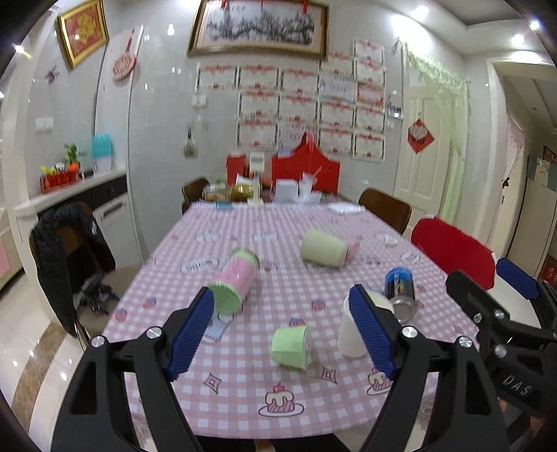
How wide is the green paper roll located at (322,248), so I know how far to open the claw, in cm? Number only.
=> 7.6
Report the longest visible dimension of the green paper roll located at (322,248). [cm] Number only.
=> 10.8
